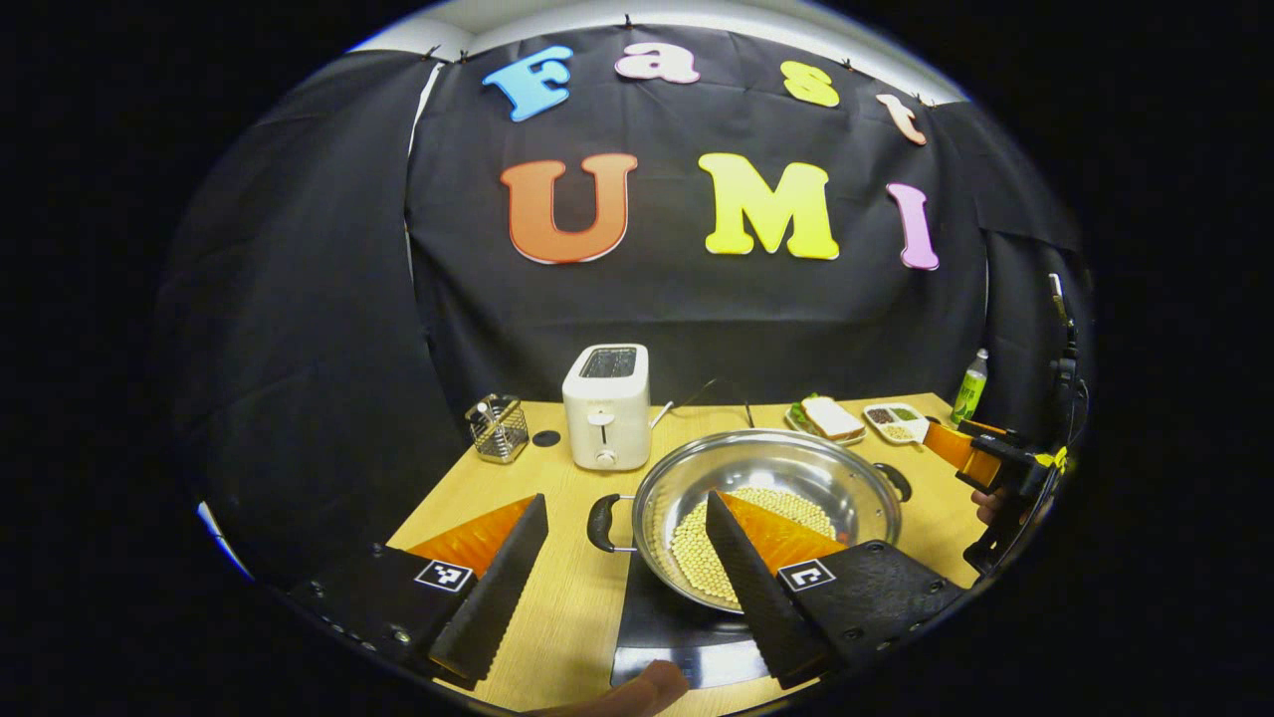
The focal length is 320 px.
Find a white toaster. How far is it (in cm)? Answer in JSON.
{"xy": [605, 403], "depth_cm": 41.8}
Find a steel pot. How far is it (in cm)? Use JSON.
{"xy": [796, 468], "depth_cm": 32.2}
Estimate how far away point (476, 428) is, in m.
0.456
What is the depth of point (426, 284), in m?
0.649
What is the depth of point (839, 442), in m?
0.473
